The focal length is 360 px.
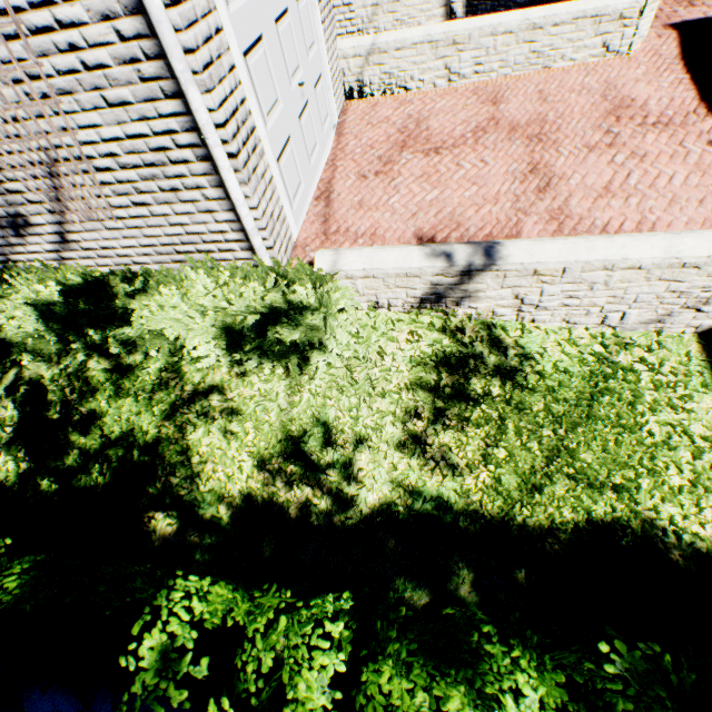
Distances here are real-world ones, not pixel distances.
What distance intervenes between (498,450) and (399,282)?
1.97 meters

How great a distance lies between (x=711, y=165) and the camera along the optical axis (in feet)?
15.6

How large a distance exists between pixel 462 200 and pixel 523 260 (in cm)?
207

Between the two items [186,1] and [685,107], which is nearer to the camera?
[186,1]

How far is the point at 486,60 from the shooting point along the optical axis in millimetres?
6152

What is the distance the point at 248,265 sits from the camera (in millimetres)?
3961

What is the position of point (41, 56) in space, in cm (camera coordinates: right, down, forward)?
(-227, -217, 257)

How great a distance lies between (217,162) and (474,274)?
2.56 metres

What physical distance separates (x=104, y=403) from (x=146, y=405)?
24.5 inches

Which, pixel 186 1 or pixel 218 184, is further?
pixel 218 184

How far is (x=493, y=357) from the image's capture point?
12.8ft

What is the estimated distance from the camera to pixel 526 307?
3900mm

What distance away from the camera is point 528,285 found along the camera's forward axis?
3650 mm

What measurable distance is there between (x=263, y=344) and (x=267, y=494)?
5.05 feet

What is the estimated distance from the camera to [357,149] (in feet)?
20.2

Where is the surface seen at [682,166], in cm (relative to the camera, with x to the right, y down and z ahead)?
(439, -255, 479)

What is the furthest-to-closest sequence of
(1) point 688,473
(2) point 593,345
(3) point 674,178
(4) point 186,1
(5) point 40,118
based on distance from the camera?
(3) point 674,178, (2) point 593,345, (1) point 688,473, (5) point 40,118, (4) point 186,1

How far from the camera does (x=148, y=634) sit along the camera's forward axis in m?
1.94

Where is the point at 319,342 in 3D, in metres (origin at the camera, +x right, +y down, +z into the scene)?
(-0.37, -0.14, 3.67)

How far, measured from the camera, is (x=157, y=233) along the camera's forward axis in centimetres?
375

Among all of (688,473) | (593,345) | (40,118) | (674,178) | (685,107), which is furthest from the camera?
(685,107)

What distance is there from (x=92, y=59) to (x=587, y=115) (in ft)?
20.6

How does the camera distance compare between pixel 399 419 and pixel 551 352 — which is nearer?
pixel 399 419
